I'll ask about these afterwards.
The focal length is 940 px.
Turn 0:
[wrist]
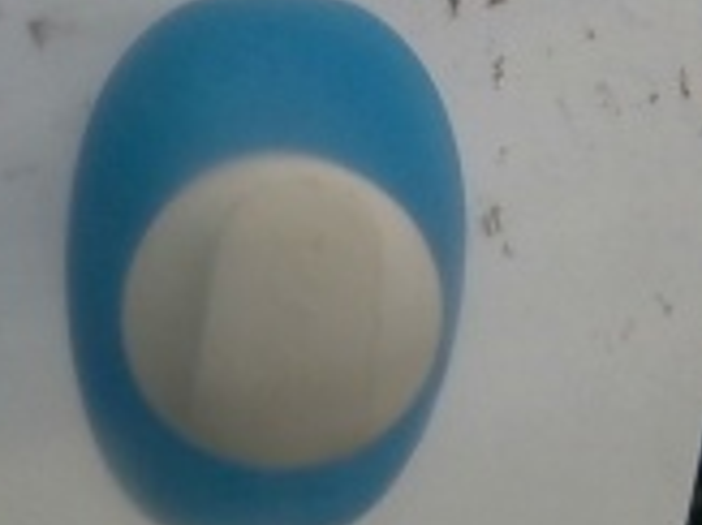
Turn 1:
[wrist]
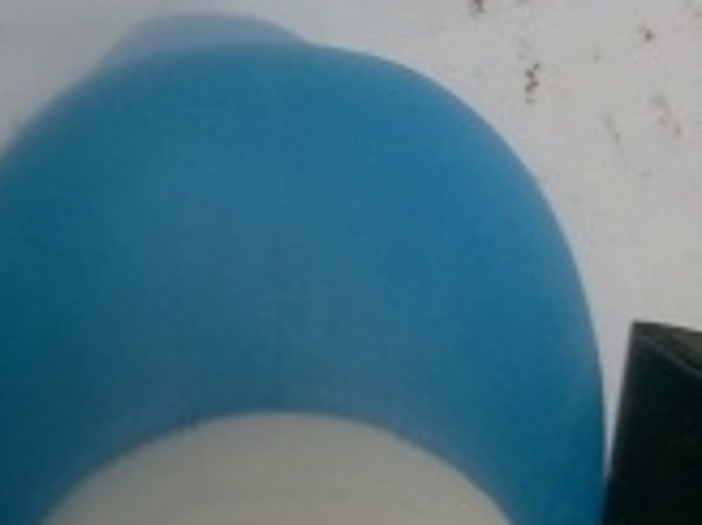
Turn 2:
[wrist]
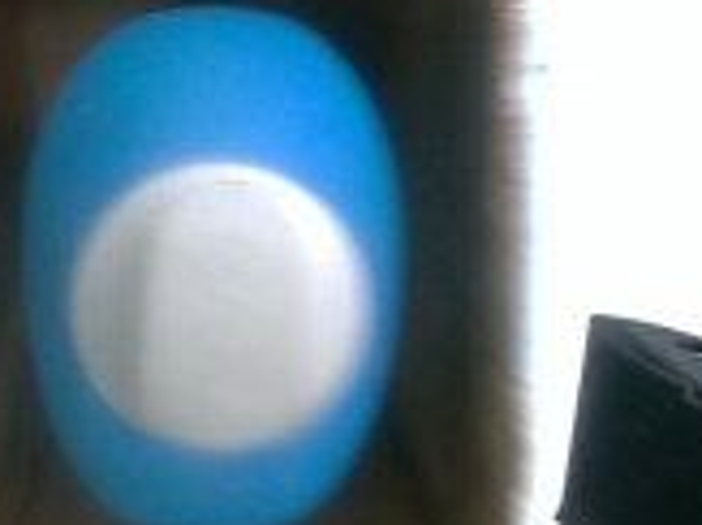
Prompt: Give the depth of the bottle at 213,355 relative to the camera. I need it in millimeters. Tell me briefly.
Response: About 107 millimeters.

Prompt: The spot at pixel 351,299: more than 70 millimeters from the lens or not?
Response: yep

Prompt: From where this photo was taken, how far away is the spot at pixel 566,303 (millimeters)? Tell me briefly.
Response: Approximately 317 millimeters.

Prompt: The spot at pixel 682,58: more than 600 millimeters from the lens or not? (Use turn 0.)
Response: nope

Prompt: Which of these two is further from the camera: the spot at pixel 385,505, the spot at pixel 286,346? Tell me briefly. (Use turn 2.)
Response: The spot at pixel 385,505, by depth.

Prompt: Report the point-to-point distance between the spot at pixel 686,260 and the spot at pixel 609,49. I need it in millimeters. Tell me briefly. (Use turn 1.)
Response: 55 millimeters

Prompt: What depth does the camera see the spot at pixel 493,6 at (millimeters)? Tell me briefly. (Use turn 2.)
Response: Around 130 millimeters.

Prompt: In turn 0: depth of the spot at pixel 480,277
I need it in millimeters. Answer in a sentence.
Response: I'd estimate 295 millimeters.

